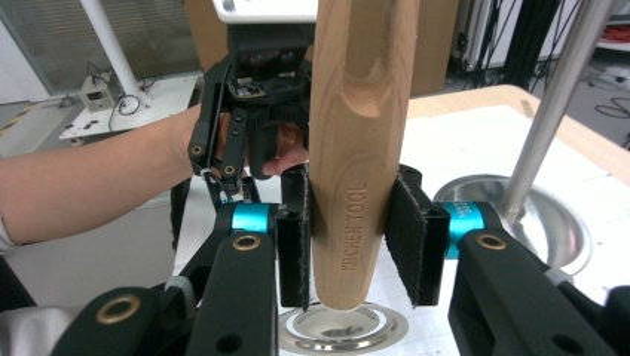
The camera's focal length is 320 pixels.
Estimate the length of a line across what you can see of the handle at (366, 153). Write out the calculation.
True size ≈ 2.4 cm
Edges: (309, 148), (398, 157)
Size in pixels = √((398 − 309)² + (157 − 148)²) = 89 px
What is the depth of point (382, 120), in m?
0.077
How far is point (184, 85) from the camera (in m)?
2.110
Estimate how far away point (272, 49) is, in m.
0.188
